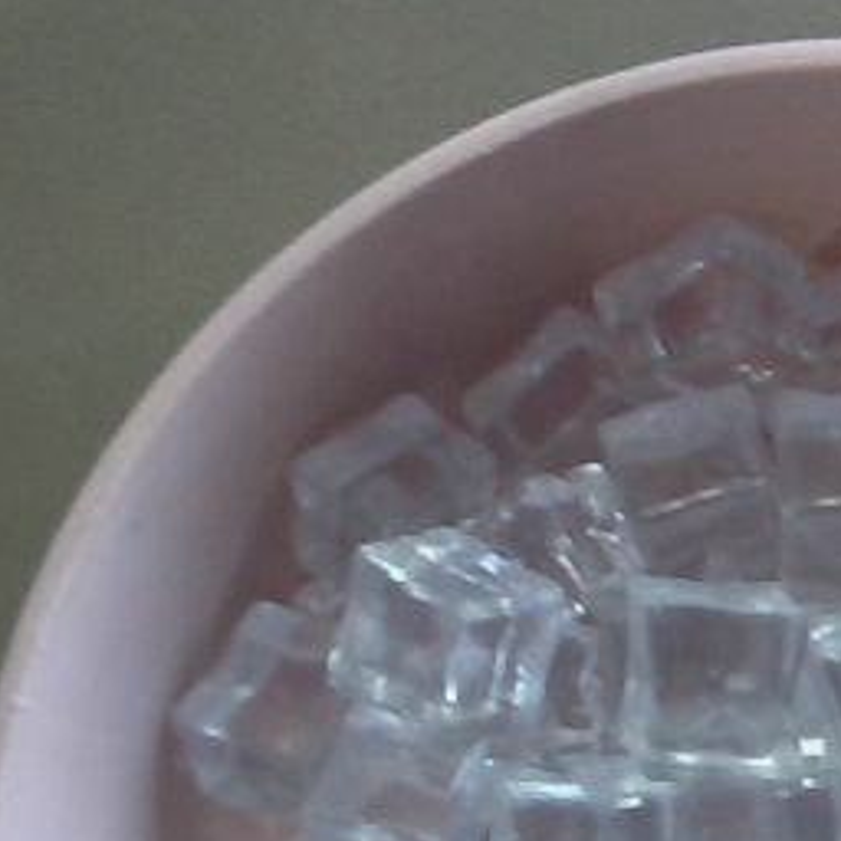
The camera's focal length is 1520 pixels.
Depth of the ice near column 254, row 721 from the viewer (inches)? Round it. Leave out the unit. 9
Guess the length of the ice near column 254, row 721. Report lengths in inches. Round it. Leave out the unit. 1
